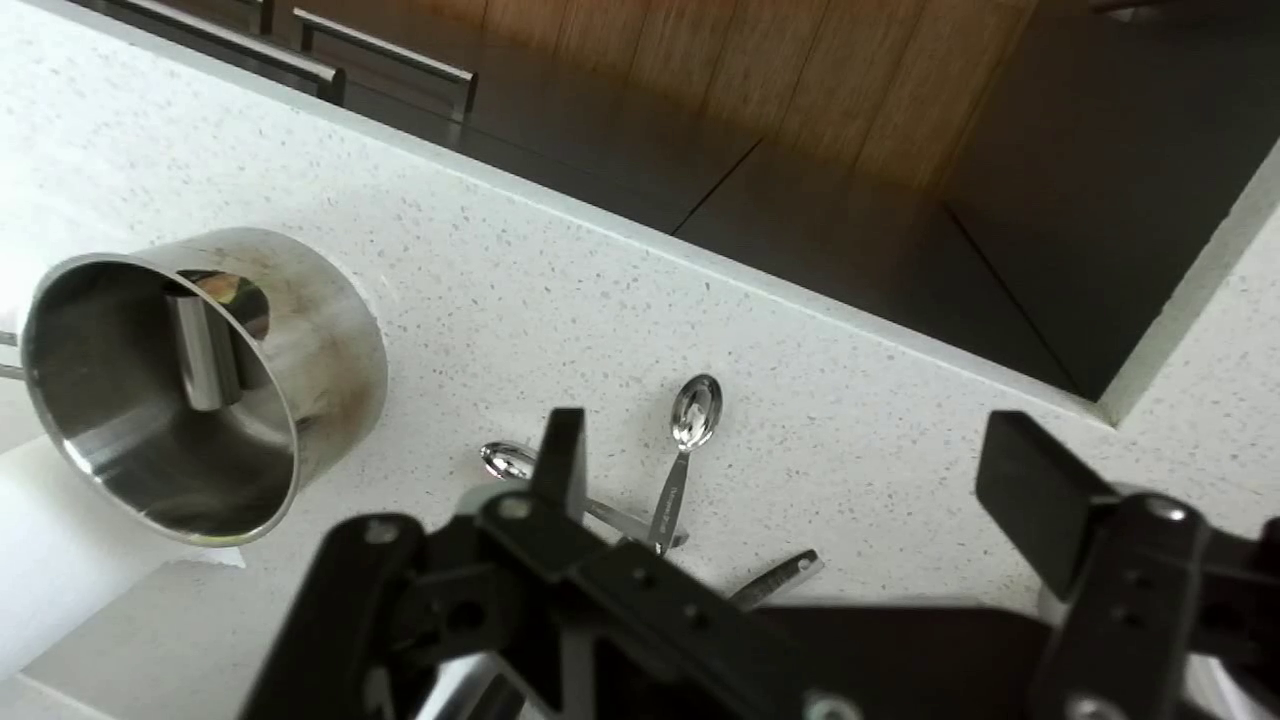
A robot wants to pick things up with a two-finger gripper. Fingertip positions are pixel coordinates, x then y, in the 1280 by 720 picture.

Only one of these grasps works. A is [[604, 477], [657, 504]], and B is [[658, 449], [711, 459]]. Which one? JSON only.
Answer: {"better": "B", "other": "finger_hits_object"}

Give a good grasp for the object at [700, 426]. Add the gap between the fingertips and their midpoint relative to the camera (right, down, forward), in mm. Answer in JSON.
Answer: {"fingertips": [[660, 447], [710, 466]], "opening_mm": 32, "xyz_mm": [23, 56, 438]}

